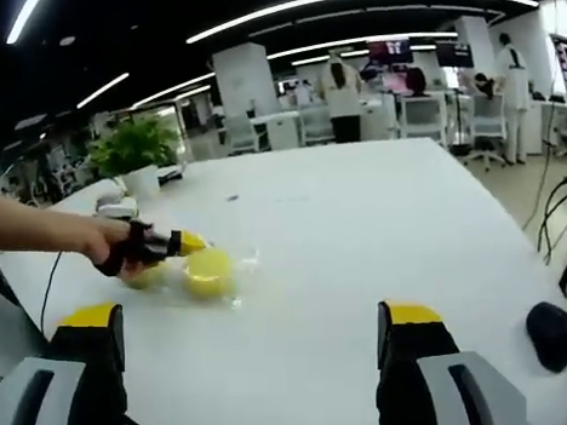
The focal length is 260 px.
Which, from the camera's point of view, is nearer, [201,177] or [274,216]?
[274,216]

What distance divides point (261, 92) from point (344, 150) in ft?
16.34

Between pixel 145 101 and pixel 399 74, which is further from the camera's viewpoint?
pixel 145 101

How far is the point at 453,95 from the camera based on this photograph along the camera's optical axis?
8.613 feet

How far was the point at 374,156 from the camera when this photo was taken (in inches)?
33.20

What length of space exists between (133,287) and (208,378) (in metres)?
0.26

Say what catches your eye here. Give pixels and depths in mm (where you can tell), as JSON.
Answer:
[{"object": "clear plastic bag", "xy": [235, 271]}, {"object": "worktop", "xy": [381, 223], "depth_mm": 463}]

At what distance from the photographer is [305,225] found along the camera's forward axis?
514 mm

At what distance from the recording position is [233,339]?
0.930ft

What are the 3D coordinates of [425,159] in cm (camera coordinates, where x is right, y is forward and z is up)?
(46.6, 72.6, 16.1)

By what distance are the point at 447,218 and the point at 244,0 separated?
4.07m

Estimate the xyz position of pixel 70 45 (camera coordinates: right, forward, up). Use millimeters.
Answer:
(-3034, 2143, 2436)

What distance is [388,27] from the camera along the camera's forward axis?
4671mm

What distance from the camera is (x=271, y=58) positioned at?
5.48m

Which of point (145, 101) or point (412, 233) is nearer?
point (412, 233)

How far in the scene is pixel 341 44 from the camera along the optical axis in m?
5.09

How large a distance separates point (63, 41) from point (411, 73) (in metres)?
4.39

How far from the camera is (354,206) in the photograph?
54.9cm
